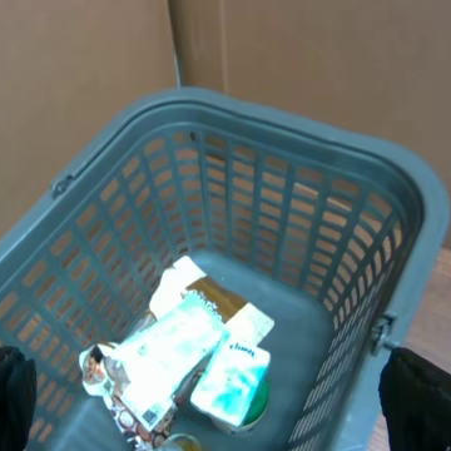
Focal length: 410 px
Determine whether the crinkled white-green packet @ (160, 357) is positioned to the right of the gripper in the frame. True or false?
False
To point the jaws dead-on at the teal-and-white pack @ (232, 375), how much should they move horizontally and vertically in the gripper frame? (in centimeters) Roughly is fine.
4cm right and 22cm down
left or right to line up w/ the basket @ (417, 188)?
Right
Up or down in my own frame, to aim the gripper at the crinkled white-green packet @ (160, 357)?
Down
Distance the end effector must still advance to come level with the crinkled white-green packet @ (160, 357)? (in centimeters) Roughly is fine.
27cm
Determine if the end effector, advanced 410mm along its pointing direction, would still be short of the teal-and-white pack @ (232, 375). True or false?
False
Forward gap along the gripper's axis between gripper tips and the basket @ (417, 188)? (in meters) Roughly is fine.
0.22m
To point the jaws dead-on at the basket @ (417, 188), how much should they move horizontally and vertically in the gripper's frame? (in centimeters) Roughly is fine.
17cm right and 4cm down
